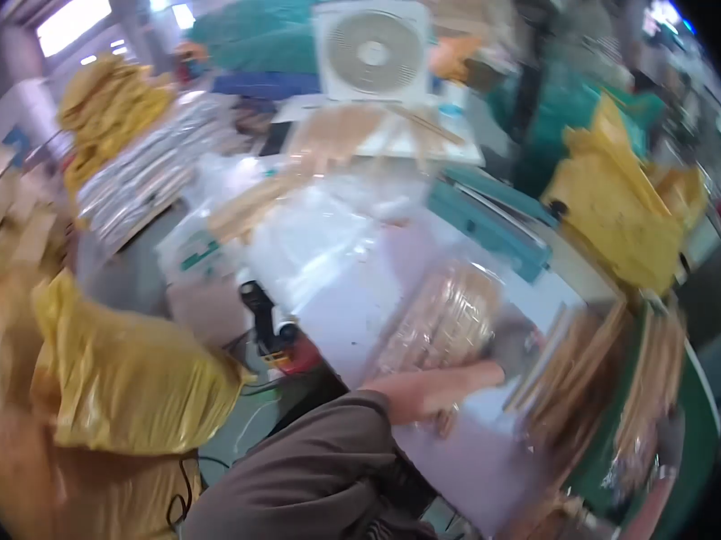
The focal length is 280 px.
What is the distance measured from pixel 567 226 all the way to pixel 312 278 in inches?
20.18

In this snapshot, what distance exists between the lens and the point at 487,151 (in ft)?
4.604

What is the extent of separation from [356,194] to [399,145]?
15.5 cm

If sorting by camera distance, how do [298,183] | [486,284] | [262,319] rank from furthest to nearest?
[262,319] → [298,183] → [486,284]

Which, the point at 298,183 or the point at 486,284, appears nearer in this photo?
the point at 486,284

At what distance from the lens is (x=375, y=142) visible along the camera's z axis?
585 mm

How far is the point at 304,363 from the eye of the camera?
2.721ft

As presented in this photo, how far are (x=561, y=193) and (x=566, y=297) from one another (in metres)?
0.225

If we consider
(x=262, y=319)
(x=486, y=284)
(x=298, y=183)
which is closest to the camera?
(x=486, y=284)

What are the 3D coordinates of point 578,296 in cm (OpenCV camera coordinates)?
(48.4, 5.5, 46.7)

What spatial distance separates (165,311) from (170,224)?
524 mm

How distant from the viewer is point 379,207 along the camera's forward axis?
59.1 cm

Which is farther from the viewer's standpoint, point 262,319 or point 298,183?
point 262,319

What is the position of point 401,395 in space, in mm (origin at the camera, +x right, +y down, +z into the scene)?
(56, 165, 335)

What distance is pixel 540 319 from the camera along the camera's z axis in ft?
1.643

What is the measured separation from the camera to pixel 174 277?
1.008m

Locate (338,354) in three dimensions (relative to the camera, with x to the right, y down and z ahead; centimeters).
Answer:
(-3.7, 14.6, 45.9)

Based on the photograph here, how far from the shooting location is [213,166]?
1.275 m

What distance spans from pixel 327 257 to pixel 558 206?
47.0cm

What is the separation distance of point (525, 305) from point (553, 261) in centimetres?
11.2

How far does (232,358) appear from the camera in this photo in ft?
2.908

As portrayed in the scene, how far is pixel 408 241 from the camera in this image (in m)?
0.583
